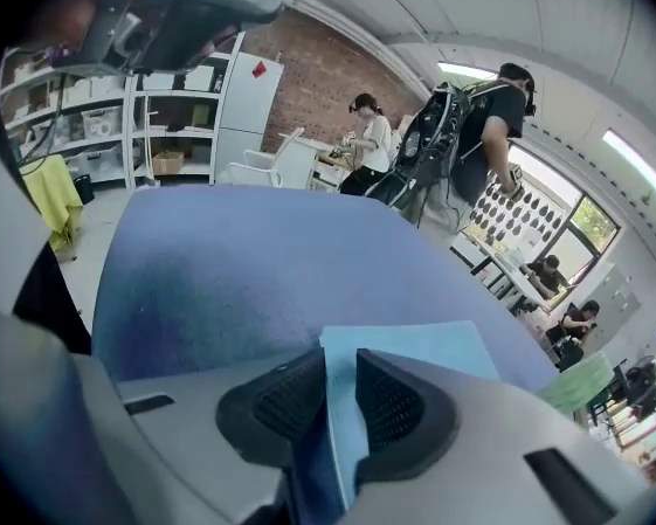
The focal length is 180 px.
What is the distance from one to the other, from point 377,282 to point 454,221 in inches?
27.28

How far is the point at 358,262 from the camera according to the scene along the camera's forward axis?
10.63 inches

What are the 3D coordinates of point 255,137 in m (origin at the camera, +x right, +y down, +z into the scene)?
(-0.972, -1.628, 1.965)

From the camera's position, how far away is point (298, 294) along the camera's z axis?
199mm

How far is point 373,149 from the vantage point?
5.200ft

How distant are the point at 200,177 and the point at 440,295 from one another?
3.044 meters

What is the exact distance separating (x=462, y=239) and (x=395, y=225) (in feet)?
13.468

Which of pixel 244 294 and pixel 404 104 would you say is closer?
pixel 244 294

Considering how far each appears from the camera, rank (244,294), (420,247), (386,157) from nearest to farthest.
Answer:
(244,294) < (420,247) < (386,157)

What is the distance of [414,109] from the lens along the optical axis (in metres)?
3.151

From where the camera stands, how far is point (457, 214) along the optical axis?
25.84 inches

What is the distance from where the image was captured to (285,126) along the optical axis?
256.4 cm

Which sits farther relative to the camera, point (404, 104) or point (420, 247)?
point (404, 104)

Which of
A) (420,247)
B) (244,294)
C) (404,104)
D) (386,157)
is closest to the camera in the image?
(244,294)

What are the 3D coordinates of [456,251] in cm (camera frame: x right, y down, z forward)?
(296.0, -24.1, 349.1)

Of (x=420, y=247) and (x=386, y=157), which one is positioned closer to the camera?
(x=420, y=247)

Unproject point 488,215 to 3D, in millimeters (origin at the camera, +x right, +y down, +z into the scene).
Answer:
(3460, -1023, 2919)

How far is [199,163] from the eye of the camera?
2020mm

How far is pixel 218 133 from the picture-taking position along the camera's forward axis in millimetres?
1663

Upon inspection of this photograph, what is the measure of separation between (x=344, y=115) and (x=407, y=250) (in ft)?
12.212

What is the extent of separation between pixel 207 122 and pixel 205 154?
529mm

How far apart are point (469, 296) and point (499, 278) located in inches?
71.04

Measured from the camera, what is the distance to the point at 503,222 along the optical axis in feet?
8.776
